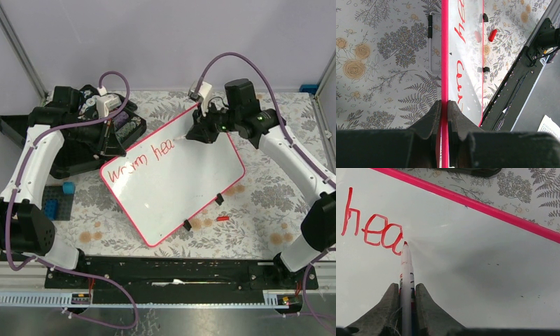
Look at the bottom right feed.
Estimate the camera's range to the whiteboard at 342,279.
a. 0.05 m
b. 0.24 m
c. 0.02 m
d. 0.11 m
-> b
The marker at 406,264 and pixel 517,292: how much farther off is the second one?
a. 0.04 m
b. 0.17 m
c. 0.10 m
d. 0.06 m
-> a
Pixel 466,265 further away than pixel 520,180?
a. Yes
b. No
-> b
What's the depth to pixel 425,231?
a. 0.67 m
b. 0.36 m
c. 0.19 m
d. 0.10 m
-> c
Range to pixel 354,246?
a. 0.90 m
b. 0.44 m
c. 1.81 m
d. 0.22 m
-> d
